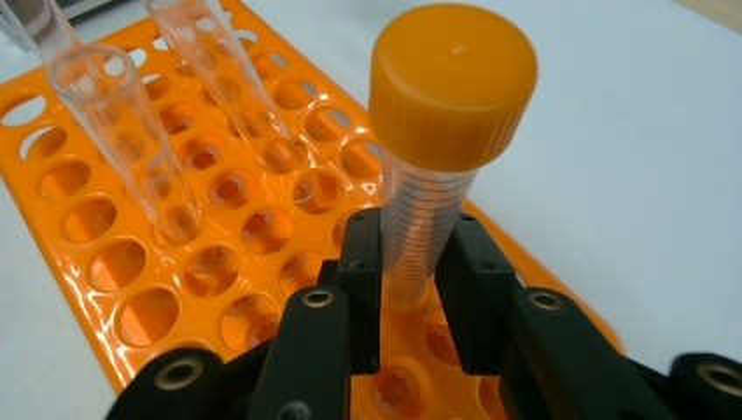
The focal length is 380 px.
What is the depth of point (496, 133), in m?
0.044
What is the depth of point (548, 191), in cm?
19.4
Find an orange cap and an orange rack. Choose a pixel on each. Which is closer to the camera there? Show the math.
Orange cap: pixel (454, 67), depth: about 4.3 cm
Orange rack: pixel (158, 296), depth: about 12.2 cm
Comparison: 4.3 < 12.2
Closer: orange cap
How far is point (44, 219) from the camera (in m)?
0.132
